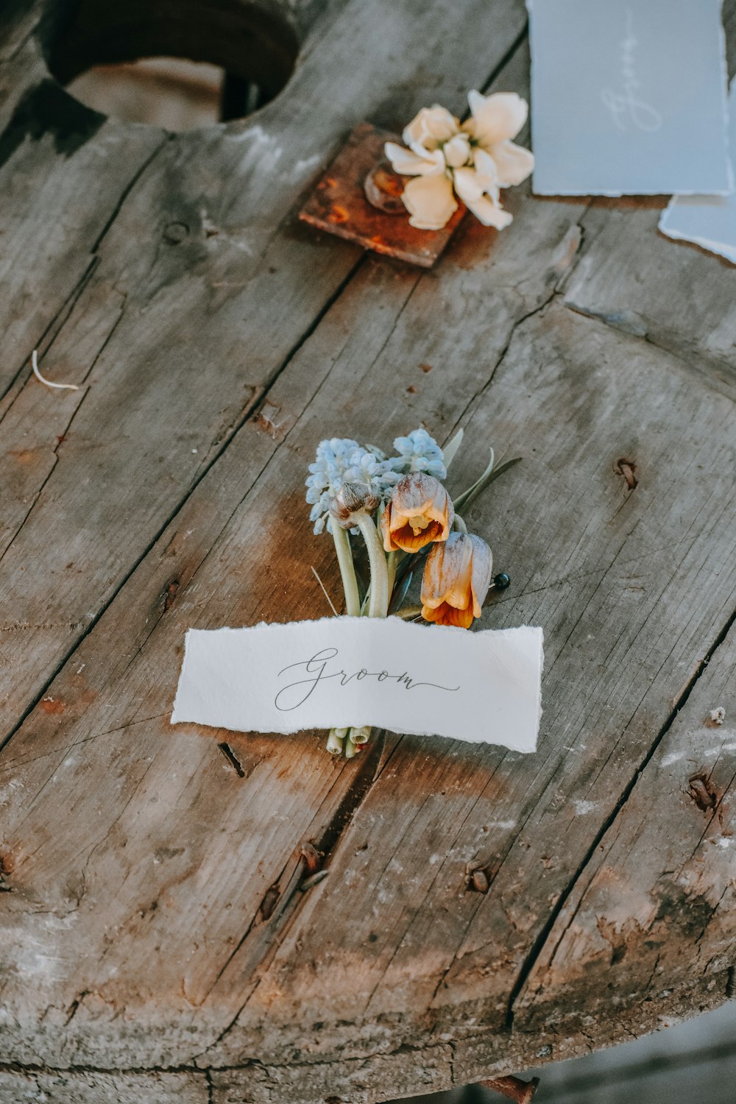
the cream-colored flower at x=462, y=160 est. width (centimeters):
5.1
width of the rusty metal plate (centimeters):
5.0
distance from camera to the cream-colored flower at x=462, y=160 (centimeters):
37.9
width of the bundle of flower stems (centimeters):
4.6
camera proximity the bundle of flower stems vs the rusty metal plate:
bundle of flower stems
